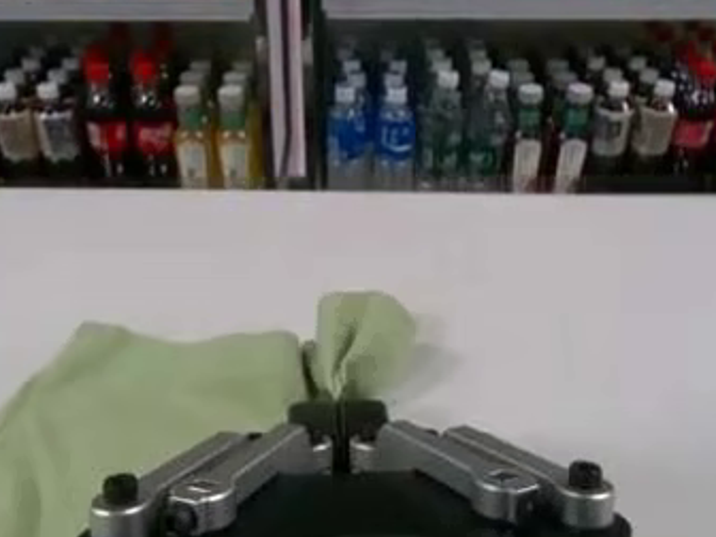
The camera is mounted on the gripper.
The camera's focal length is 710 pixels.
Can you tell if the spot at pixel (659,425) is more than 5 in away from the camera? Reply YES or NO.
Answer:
YES
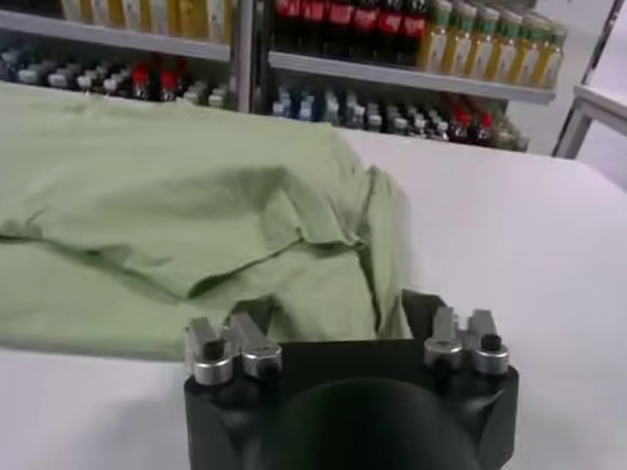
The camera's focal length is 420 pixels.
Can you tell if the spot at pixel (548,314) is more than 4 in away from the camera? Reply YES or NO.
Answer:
YES
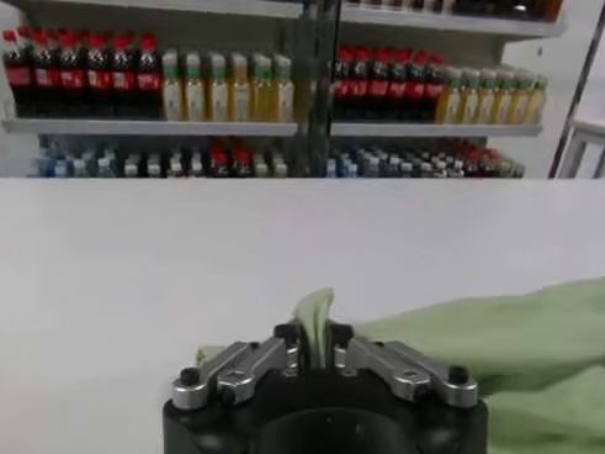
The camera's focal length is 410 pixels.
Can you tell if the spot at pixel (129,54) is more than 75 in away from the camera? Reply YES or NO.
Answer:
NO
